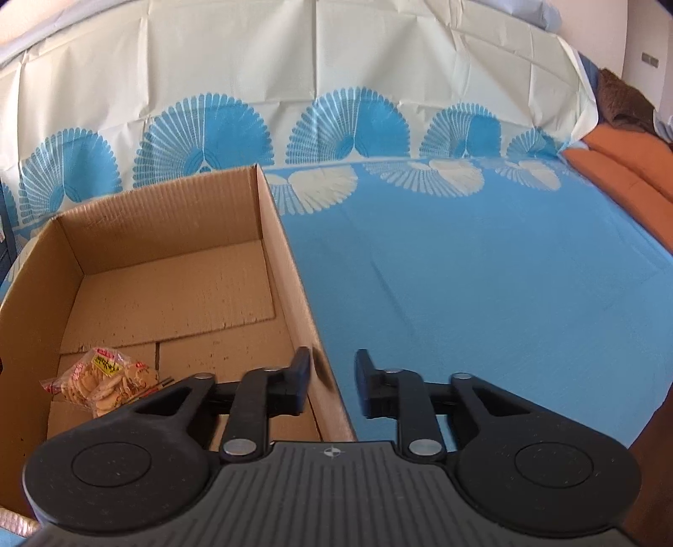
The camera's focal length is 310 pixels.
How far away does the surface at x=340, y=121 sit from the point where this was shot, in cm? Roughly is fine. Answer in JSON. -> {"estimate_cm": 57}
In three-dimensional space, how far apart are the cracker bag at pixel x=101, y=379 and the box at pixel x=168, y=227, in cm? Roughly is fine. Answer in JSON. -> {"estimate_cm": 20}
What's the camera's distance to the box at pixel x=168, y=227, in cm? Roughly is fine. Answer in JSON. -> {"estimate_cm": 33}
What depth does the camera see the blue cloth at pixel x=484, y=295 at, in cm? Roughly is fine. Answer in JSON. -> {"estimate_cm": 36}
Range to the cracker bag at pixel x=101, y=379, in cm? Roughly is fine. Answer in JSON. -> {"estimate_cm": 20}
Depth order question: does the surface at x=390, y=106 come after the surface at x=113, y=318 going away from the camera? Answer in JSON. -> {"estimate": true}
